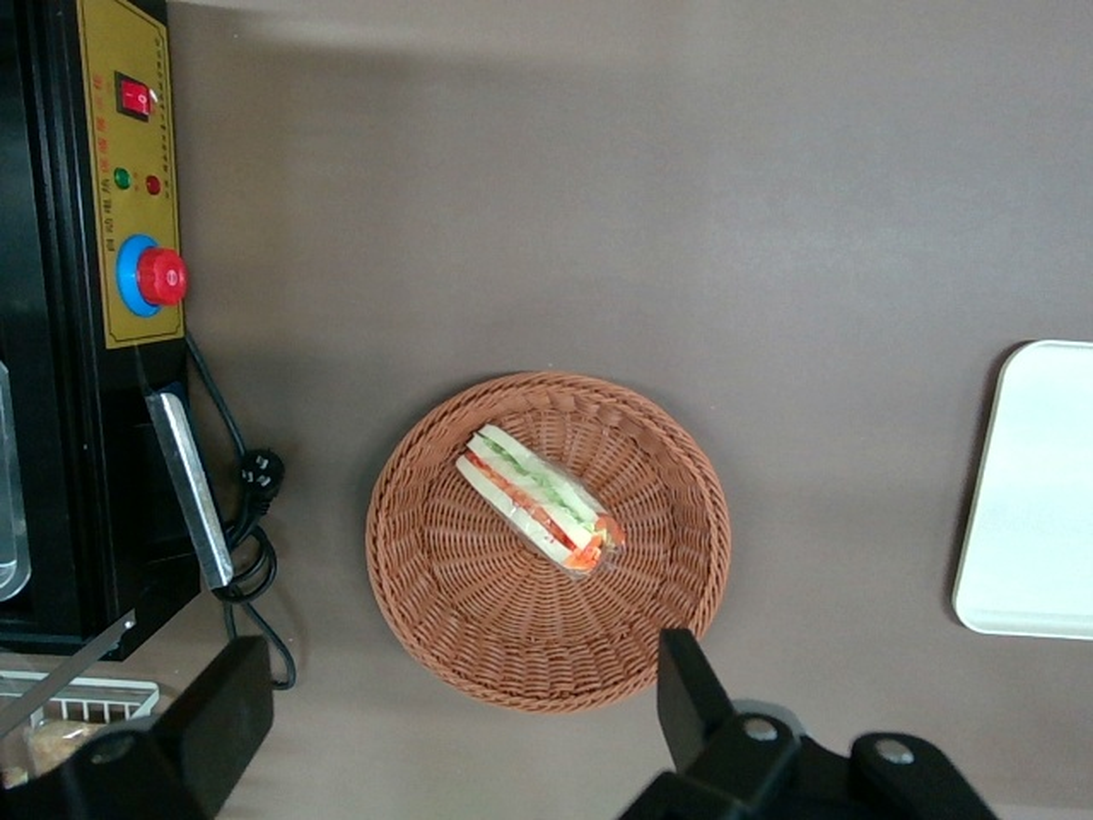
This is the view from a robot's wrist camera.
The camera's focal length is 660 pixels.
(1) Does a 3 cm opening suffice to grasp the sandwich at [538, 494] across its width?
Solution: No
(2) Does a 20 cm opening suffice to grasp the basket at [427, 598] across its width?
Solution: No
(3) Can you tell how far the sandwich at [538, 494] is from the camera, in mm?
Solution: 480 mm
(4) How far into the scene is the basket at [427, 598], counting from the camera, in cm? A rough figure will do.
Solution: 57 cm
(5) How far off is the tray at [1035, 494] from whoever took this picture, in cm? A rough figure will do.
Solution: 57 cm
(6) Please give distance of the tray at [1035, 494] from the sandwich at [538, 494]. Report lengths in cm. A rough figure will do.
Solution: 44 cm
